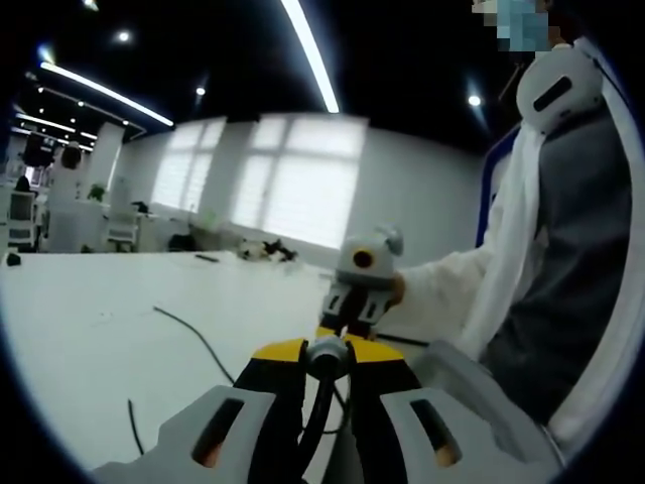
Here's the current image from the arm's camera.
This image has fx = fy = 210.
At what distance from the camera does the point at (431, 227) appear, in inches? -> Roughly 86.5in from the viewpoint.
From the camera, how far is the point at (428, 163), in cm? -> It's about 220.1cm away.
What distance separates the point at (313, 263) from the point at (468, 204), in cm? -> Roughly 199.7cm.
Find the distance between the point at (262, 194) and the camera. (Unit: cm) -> The camera is 257.4cm from the point at (262, 194).
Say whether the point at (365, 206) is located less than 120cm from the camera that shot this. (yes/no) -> No.
